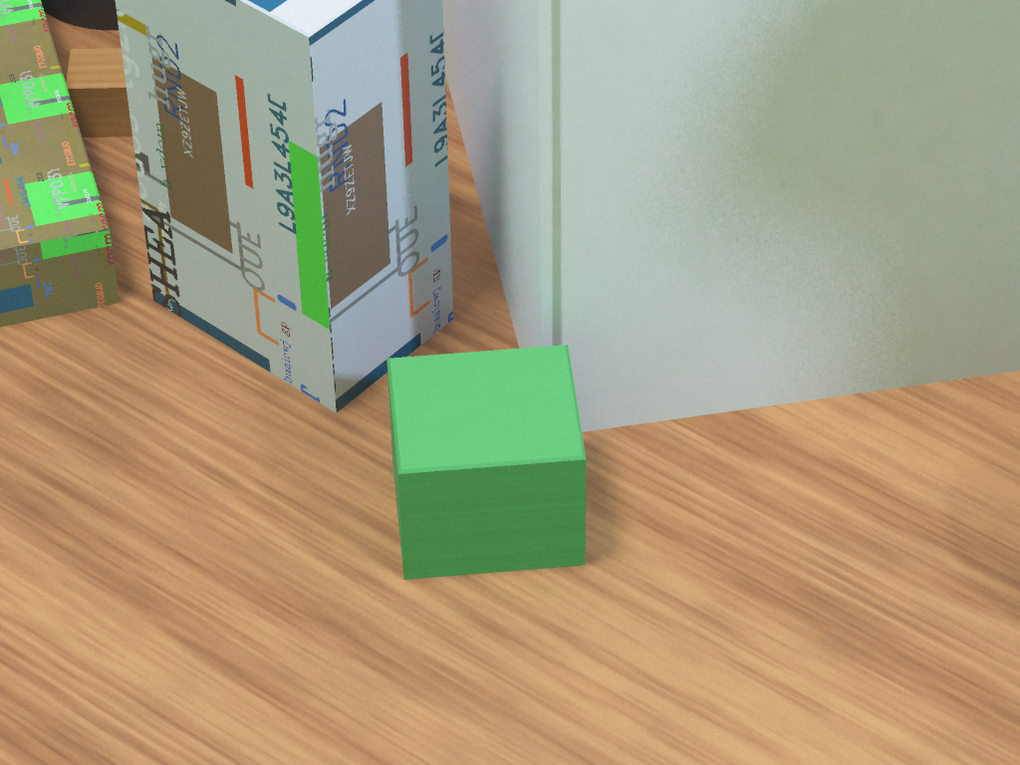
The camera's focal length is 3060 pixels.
I need to know: is the block seen at [487, 461] over 130 cm from the camera?
[A] Yes
[B] No
Answer:
[B] No
How far does the camera sit from the spot at [855, 672]?
[A] 51.8 cm
[B] 95.7 cm
Answer:
[B] 95.7 cm
How far does the camera sit from the spot at [608, 53]?
[A] 92.2 cm
[B] 63.6 cm
Answer:
[A] 92.2 cm
i need the depth for the spot at [581, 97]
[A] 42.5 cm
[B] 93.2 cm
Answer:
[B] 93.2 cm
